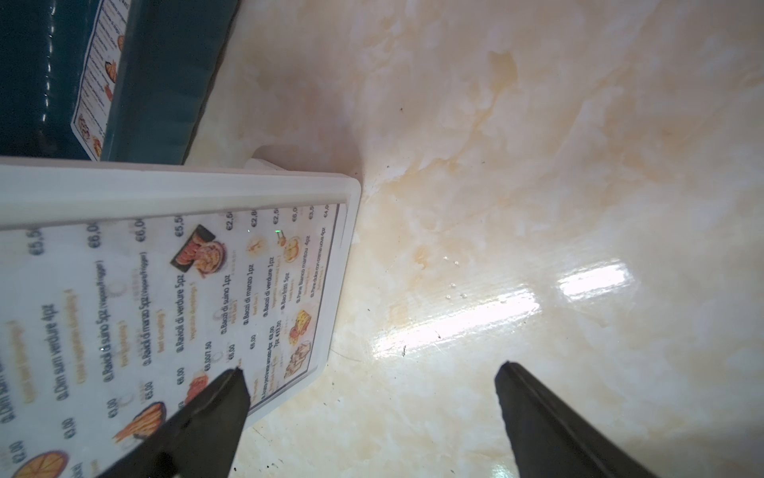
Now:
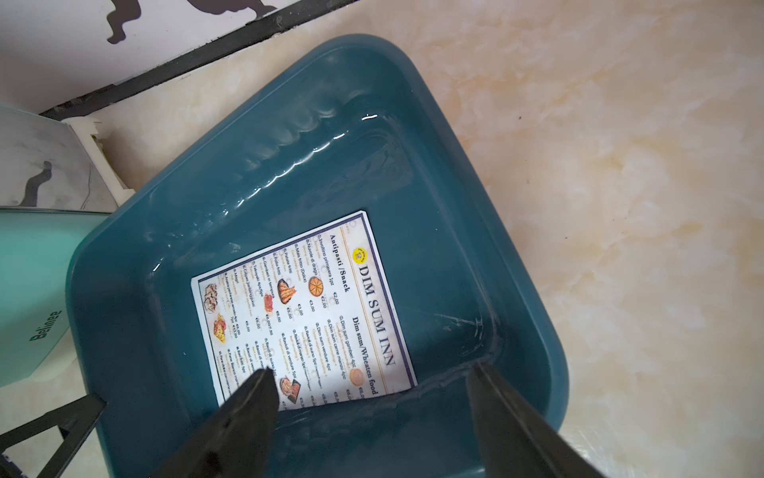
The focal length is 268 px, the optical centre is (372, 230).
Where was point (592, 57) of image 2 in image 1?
out of view
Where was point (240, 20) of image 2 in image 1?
out of view
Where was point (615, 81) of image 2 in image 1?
out of view
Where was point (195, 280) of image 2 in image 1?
[74, 124]
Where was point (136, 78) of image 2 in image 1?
out of view
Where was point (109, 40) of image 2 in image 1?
out of view
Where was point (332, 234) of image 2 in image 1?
out of view
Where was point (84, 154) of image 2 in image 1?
out of view
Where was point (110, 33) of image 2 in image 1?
out of view
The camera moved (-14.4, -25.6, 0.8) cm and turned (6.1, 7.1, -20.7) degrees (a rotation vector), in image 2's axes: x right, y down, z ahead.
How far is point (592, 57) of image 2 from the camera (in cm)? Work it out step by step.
Match in image 1: out of view, so can't triangulate
Depth ~ 18.5 cm
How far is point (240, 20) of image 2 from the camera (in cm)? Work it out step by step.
Match in image 1: out of view, so can't triangulate
Depth ~ 29.0 cm
